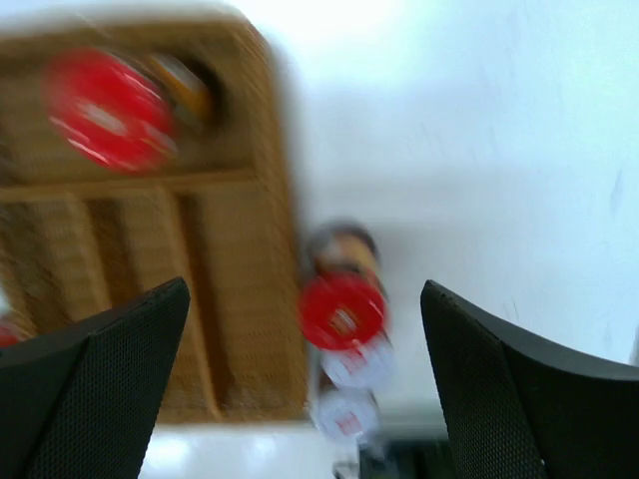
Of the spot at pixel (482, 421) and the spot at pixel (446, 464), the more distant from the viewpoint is the spot at pixel (446, 464).
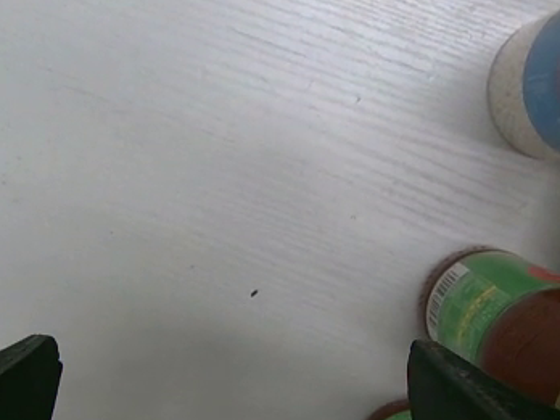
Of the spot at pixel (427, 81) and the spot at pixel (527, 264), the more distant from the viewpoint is the spot at pixel (427, 81).
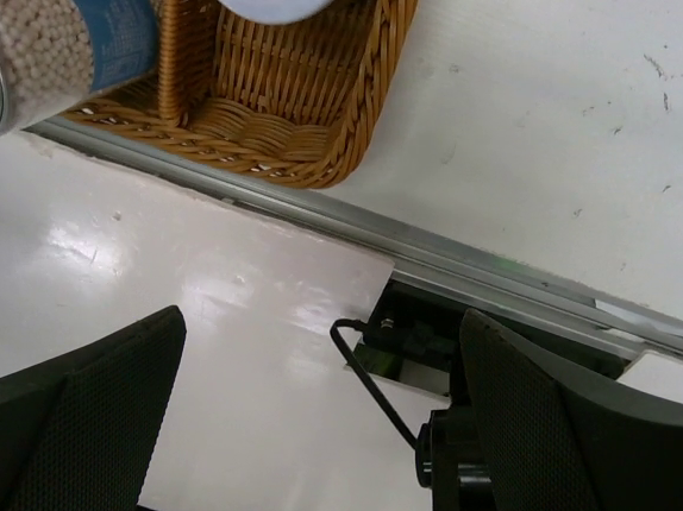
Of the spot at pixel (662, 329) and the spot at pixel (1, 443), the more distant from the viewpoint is the spot at pixel (662, 329).
